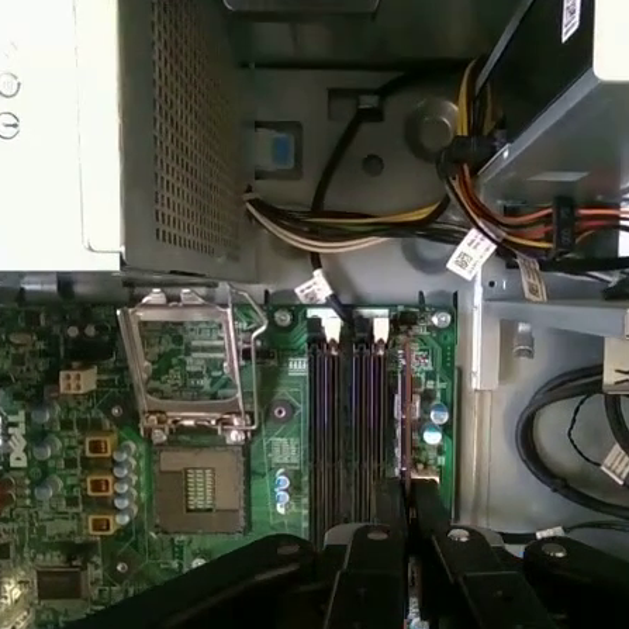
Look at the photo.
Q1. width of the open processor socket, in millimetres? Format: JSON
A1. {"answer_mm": 41}

